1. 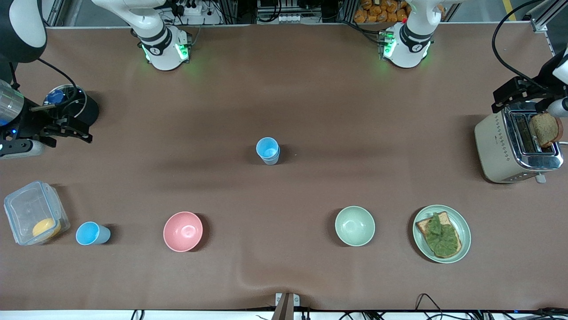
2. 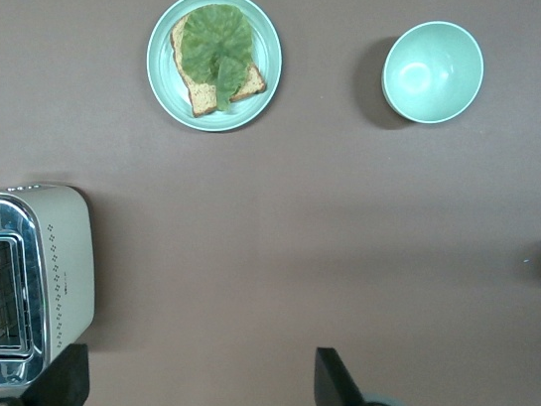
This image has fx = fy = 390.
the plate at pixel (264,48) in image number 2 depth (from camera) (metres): 0.57
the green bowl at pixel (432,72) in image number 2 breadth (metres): 0.14
